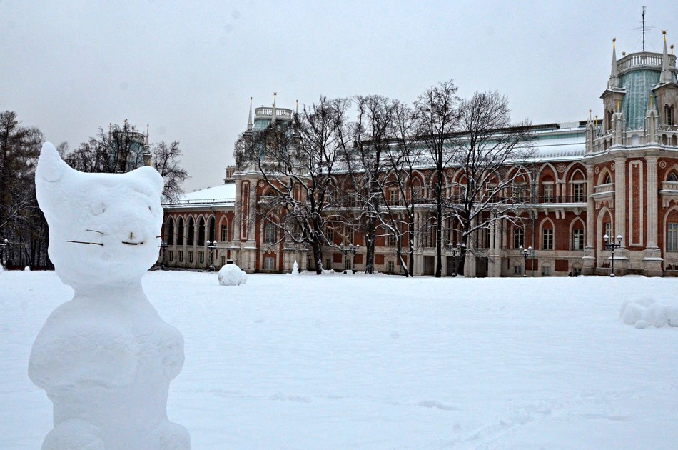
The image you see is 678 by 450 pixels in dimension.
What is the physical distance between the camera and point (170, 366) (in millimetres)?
3792

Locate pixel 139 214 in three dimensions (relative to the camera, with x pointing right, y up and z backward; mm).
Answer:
(-1382, 73, -3879)

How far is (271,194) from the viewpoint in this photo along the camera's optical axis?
1775 inches

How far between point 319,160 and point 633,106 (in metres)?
22.0

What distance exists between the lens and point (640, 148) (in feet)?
117

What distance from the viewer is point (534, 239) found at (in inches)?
1834

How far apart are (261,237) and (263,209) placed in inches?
393

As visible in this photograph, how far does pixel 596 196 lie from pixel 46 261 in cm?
4924

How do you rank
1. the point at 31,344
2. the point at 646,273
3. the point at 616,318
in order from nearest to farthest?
the point at 31,344 < the point at 616,318 < the point at 646,273

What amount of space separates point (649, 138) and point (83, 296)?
128ft

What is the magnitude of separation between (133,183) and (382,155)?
40.8m

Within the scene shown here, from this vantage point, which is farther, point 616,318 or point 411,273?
point 411,273

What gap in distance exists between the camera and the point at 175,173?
39614 millimetres

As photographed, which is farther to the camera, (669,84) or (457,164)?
(457,164)

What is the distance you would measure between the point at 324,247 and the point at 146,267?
4797cm

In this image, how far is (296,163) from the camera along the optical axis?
4475 cm

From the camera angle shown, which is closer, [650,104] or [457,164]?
[650,104]

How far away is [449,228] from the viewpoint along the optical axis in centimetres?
3796

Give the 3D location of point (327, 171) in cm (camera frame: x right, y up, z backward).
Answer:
(-75, 373, -3831)

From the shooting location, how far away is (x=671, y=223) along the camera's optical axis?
35.9 meters

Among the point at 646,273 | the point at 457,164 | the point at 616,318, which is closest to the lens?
the point at 616,318

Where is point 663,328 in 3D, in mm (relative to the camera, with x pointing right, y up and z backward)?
(7019, -2245, -11810)

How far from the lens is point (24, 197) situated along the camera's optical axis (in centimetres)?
3799
